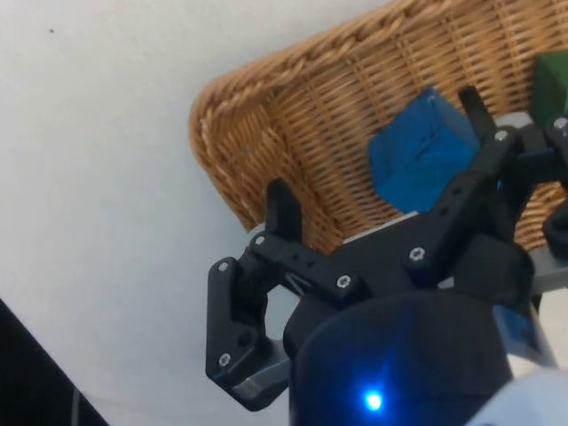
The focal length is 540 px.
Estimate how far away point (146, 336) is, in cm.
48.3
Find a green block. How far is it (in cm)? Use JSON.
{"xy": [548, 106], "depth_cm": 27.8}
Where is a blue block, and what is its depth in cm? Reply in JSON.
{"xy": [429, 144], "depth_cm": 26.8}
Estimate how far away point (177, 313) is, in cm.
46.2
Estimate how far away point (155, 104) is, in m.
0.344
